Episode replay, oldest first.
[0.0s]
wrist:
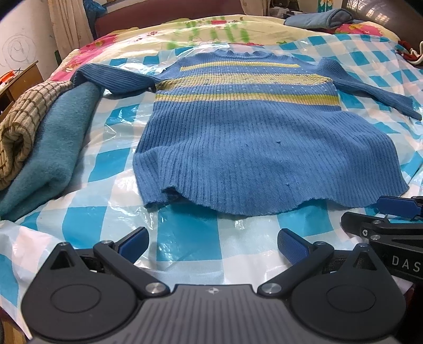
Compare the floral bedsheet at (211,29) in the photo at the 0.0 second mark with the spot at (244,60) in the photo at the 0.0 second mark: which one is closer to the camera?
The spot at (244,60) in the photo at the 0.0 second mark
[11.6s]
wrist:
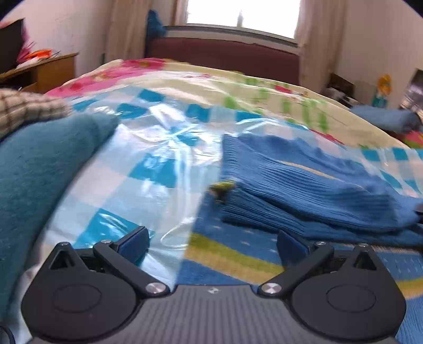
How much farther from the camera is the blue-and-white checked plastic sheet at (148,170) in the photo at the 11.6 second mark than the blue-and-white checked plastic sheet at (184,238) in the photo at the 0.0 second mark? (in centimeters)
4.5 cm
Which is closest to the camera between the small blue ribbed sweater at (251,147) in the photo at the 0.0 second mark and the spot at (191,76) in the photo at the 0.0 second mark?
The small blue ribbed sweater at (251,147) in the photo at the 0.0 second mark
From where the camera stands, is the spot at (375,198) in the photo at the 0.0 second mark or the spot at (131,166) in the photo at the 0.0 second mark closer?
The spot at (375,198) in the photo at the 0.0 second mark
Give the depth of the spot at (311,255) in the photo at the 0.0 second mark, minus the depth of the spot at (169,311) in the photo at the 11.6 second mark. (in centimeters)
3.0 cm
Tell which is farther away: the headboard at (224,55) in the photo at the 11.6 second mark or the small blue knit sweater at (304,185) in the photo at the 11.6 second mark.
The headboard
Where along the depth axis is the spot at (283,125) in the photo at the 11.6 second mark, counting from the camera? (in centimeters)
36.3 cm
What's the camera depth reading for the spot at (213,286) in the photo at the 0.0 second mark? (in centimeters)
6.2 cm
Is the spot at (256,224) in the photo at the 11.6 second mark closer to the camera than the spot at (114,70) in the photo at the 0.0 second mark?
Yes
